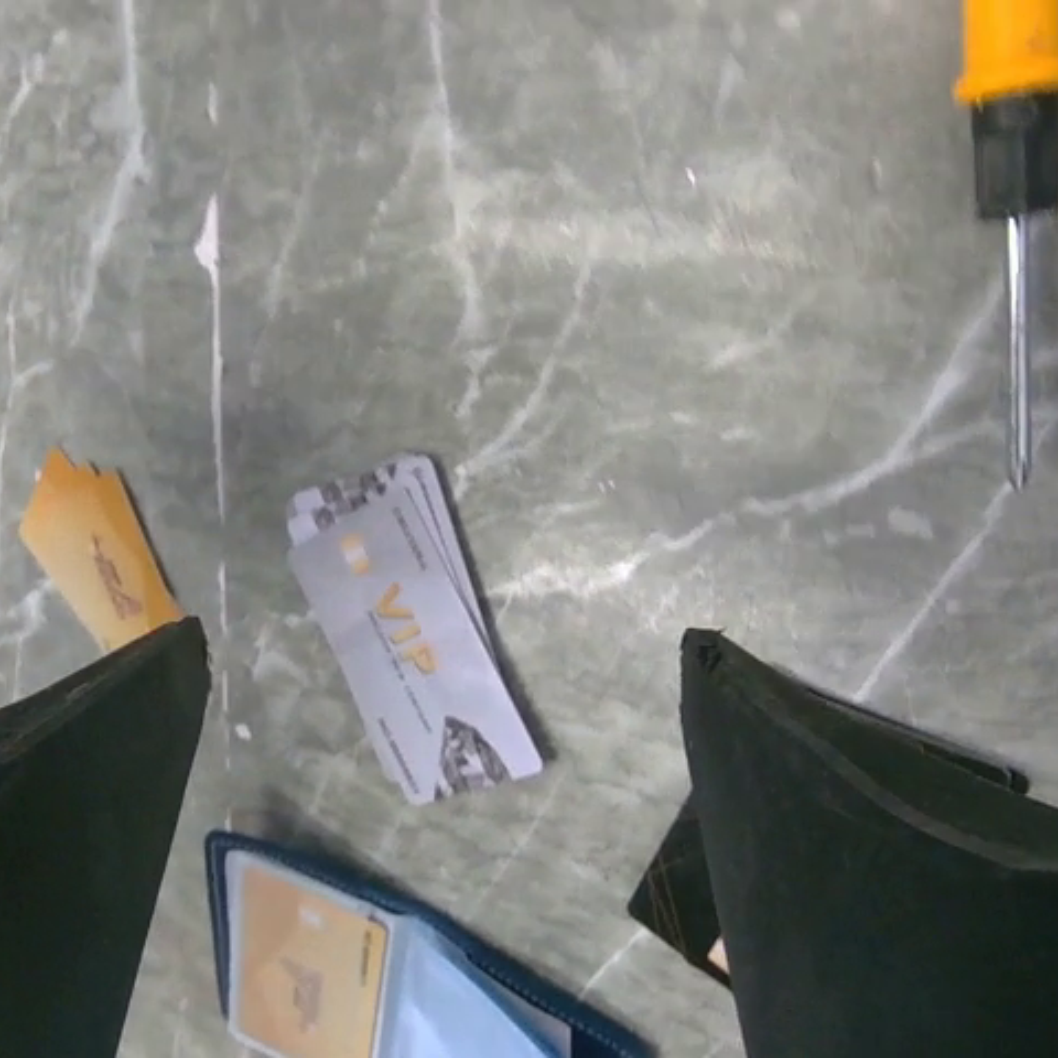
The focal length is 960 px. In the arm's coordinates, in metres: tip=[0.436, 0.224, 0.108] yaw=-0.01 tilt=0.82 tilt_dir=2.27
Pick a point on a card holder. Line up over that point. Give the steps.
Card holder: pixel (419, 924)
Where the gripper would land: (675, 517)
Error right in the picture ≈ -0.077 m
Error up in the picture ≈ -0.146 m
Picture right, in the arm's axes = (cos(yaw), sin(yaw)) = (cos(-0.01), sin(-0.01)) = (1.000, -0.010)
Picture up, in the arm's axes = (-sin(yaw), cos(yaw)) = (0.010, 1.000)
Move = error right × picture right + error up × picture up = -0.077 × (1.000, -0.010) + (-0.146) × (0.010, 1.000) = (-0.078, -0.145) m
New position = tip + move = (0.436, 0.224) + (-0.078, -0.145) = (0.358, 0.079) m
Length of the move = √((-0.078)² + (-0.145)²) = 0.165 m
Lined up already (within 0.02 m)? 0.165 ≥ 0.02, so no
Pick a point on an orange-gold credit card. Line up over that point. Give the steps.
Orange-gold credit card: pixel (309, 946)
Where the gripper would land: (675, 517)
Error right in the picture ≈ -0.116 m
Error up in the picture ≈ -0.166 m
Picture right, in the arm's axes = (cos(yaw), sin(yaw)) = (cos(-0.01), sin(-0.01)) = (1.000, -0.010)
Picture up, in the arm's axes = (-sin(yaw), cos(yaw)) = (0.010, 1.000)
Move = error right × picture right + error up × picture up = -0.116 × (1.000, -0.010) + (-0.166) × (0.010, 1.000) = (-0.118, -0.165) m
New position = tip + move = (0.436, 0.224) + (-0.118, -0.165) = (0.318, 0.059) m
Length of the move = √((-0.118)² + (-0.165)²) = 0.203 m
Lined up already (within 0.02 m)? 0.203 ≥ 0.02, so no
